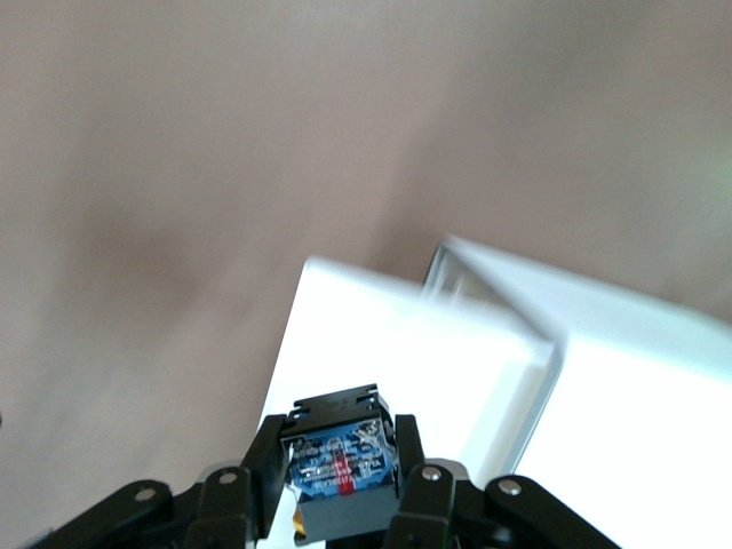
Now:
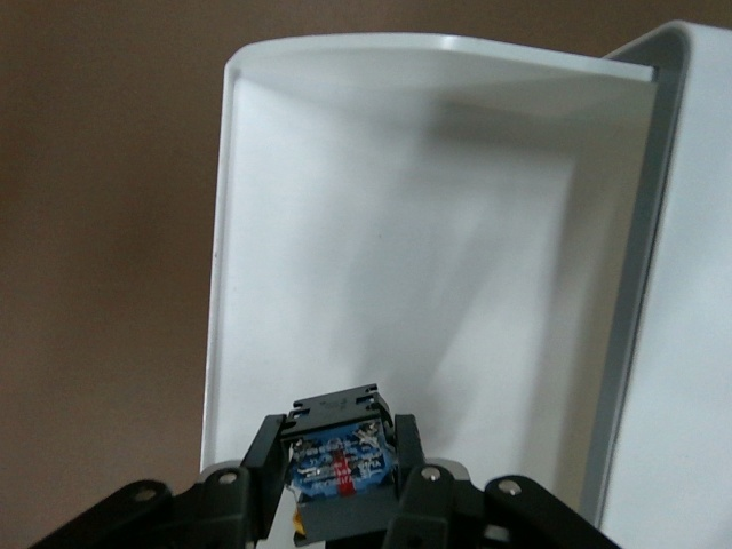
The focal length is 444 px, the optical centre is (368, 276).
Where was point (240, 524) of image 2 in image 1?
on the gripper
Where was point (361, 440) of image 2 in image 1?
moved
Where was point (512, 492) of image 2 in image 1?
on the gripper
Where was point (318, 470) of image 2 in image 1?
moved
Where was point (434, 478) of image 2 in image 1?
on the gripper
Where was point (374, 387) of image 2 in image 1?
on the gripper
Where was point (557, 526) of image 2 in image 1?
on the gripper
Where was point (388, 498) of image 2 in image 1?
moved
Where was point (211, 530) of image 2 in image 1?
on the gripper
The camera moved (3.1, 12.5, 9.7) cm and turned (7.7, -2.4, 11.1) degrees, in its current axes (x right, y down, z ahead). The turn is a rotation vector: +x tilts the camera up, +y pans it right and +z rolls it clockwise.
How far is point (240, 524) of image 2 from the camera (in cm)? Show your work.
In image 1: it moves with the camera, so can't triangulate
Depth by eye ≈ 9.0 cm
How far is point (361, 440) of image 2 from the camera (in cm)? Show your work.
In image 1: it moved, so can't triangulate
Depth by eye ≈ 13.9 cm
